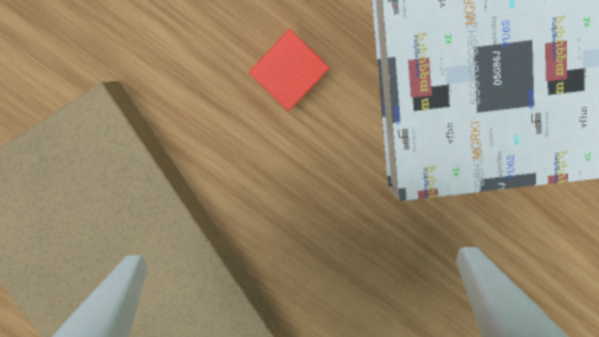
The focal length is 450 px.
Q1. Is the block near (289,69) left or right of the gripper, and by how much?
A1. Left 0.4cm

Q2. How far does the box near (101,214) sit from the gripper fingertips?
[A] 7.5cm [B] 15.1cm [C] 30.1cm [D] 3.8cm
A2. [B] 15.1cm

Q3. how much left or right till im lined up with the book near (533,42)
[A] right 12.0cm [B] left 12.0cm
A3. [A] right 12.0cm

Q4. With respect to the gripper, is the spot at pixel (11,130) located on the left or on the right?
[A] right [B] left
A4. [B] left

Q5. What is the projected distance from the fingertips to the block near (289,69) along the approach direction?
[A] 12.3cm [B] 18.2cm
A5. [A] 12.3cm

